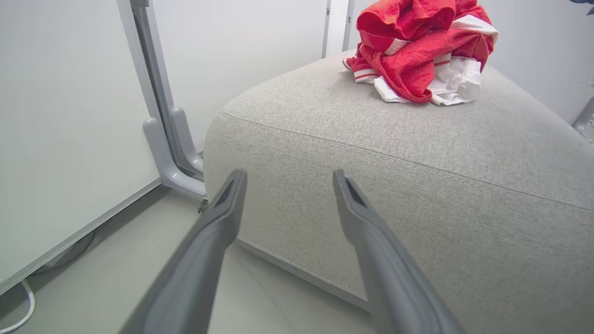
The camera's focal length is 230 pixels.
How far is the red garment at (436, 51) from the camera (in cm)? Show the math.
Actual span: about 18.8 cm
Endpoints: (357, 51), (492, 51)
Apparent span = 492 - 357 = 135 px
Depth = focal length * actual span / apparent span = 230 * 18.8 / 135 = 32.0 cm
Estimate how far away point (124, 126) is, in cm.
48.5
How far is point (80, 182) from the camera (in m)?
0.432
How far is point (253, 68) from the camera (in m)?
0.850
